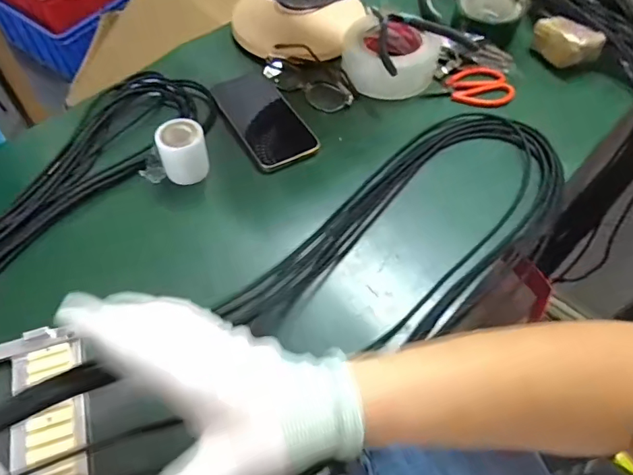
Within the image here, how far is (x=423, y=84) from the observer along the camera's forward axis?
60.3 cm

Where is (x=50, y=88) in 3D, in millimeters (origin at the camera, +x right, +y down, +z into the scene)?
(-1241, -695, 2070)

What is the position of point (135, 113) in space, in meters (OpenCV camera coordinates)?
(-0.228, -0.155, 0.564)

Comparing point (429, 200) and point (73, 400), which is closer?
point (73, 400)

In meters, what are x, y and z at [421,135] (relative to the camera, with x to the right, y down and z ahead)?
(0.122, -0.119, 0.547)

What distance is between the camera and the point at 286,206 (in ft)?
1.759

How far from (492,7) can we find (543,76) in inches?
4.69

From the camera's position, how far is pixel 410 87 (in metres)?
0.598

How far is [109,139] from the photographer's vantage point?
541 mm

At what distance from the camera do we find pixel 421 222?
0.482 meters

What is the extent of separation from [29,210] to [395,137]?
1.357 feet

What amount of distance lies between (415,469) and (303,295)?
16.8 centimetres

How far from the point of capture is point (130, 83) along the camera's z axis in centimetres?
59.0

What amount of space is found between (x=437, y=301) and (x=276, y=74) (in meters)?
0.373

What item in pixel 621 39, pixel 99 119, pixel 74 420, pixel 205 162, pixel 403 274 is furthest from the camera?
pixel 621 39

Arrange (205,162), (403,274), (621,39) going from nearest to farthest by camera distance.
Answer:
(403,274) < (205,162) < (621,39)

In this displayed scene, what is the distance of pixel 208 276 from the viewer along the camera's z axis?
53.0 cm

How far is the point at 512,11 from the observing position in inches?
25.25

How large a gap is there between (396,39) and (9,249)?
1.779 feet

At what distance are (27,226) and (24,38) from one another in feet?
6.858

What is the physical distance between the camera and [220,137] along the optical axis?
542mm

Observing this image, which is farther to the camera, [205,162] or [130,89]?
[130,89]

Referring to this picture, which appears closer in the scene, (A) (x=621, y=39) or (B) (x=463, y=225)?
(B) (x=463, y=225)
